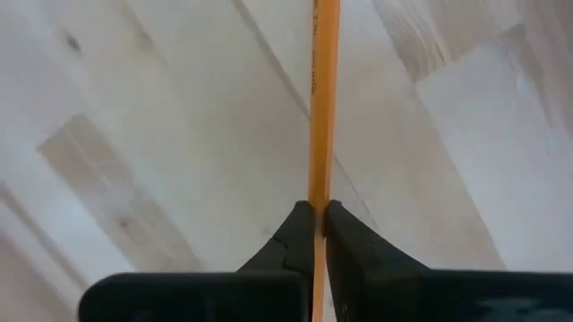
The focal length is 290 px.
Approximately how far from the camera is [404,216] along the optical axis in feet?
0.458

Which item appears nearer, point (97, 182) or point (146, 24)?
point (146, 24)

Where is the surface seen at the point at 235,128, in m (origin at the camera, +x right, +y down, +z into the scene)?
(-0.024, -0.016, 0.137)

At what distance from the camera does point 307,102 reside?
12.9 centimetres

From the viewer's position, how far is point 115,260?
0.558ft

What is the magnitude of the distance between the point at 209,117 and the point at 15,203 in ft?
0.435

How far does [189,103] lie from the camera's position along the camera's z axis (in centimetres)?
13.6

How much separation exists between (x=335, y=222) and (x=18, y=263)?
21.2 centimetres

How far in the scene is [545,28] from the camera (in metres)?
0.110

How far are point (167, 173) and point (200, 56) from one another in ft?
0.198

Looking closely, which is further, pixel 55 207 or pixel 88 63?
pixel 55 207

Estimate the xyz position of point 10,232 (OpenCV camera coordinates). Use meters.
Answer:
(-0.167, 0.042, 0.174)

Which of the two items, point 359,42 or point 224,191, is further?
point 224,191

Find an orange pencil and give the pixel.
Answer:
(322, 106)

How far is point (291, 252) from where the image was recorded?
6.6 cm

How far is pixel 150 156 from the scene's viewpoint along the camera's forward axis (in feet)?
0.483

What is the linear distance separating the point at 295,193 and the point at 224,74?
0.213 feet

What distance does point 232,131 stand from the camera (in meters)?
0.138
